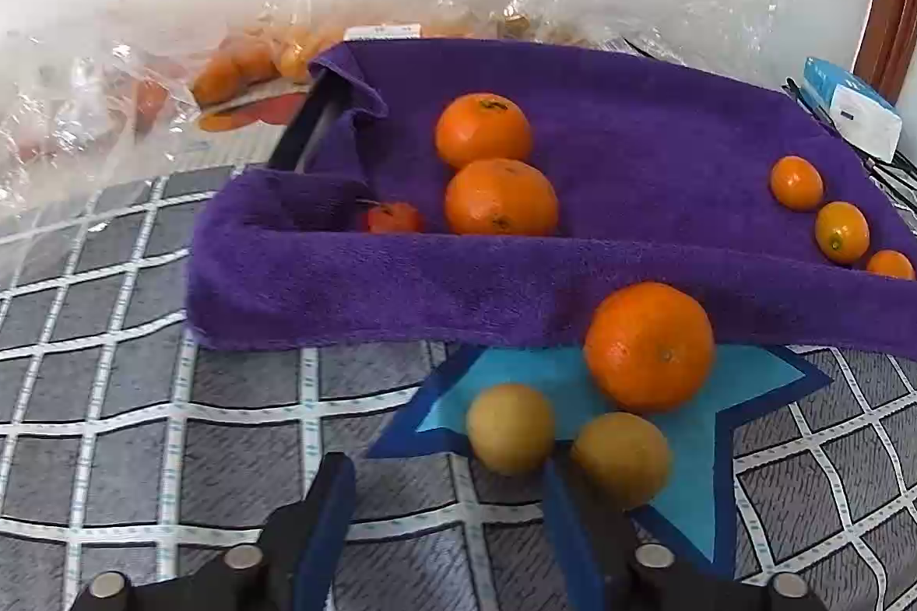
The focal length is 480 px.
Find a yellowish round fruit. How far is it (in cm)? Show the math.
Position in the image: (509, 422)
Endpoints: (510, 383), (510, 475)
Size in pixels = 475 - 383 = 92 px
Real size ~ 2.4 cm
Distance = focal length * real size / size in pixels = 480 * 2.4 / 92 = 12.5 cm
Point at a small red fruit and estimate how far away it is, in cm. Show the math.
Position in the image: (388, 218)
Endpoints: (363, 217), (421, 217)
Size in pixels = 421 - 363 = 58 px
Real size ~ 2.0 cm
Distance = focal length * real size / size in pixels = 480 * 2.0 / 58 = 16.6 cm
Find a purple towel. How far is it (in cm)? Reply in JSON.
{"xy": [656, 159], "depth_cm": 23.1}
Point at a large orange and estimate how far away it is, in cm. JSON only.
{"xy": [648, 341], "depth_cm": 12.4}
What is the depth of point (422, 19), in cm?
29.0
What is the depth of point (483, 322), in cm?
14.8
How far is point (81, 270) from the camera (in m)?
0.174
